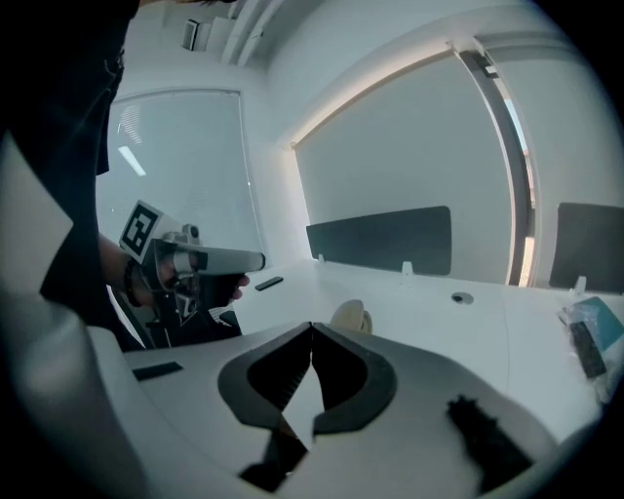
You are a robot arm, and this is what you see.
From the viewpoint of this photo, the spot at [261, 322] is 43.8 cm away.
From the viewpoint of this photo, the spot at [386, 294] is 44.2 cm away.
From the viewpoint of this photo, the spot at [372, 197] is 76.4 cm away.
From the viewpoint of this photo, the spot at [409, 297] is 39.3 cm away.
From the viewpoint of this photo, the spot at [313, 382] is 21.6 cm away.
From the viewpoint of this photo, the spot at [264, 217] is 109.9 cm away.
